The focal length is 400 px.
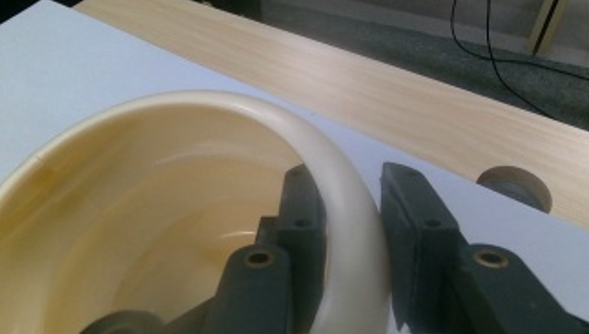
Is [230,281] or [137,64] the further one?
[137,64]

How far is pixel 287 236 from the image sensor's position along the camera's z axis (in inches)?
3.01

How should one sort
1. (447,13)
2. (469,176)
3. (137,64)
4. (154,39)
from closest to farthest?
(469,176), (137,64), (154,39), (447,13)

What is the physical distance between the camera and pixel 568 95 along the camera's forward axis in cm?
118.6

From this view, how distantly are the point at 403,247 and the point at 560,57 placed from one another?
5.034 feet

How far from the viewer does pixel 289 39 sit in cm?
41.1

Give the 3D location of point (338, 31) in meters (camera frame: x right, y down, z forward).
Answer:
(0.170, -0.521, 1.528)

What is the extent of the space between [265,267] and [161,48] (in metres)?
0.370

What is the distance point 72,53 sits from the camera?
40.4cm

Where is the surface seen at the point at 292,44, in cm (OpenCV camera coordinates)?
(-0.1, -12.4, 40.4)

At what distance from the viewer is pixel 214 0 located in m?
1.220

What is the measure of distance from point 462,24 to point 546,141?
133.1cm

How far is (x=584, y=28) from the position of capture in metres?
1.337

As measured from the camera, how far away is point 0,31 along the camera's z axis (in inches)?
17.79

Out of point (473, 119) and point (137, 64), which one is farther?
point (137, 64)

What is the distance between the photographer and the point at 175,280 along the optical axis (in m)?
0.177

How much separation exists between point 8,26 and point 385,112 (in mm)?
429

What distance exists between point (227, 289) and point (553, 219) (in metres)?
0.234

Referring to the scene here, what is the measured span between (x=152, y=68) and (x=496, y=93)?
1.166 m

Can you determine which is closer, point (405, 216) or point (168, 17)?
point (405, 216)

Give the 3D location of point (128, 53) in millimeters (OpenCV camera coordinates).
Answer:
(-160, -109, 391)

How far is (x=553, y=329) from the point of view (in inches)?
1.99

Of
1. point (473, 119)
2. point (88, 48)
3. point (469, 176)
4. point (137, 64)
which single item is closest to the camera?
point (469, 176)
